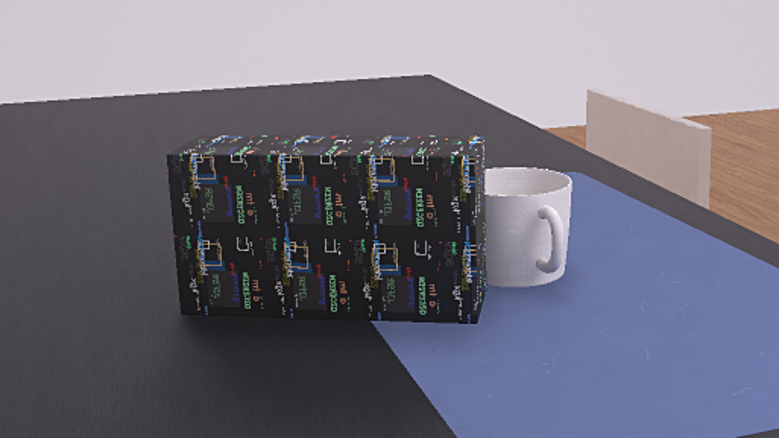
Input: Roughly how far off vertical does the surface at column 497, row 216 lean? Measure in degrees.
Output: roughly 3°
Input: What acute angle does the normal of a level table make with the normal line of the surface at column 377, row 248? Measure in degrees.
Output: roughly 90°
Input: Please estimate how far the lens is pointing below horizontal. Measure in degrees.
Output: roughly 16°
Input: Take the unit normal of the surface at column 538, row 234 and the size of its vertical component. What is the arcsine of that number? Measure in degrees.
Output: roughly 4°
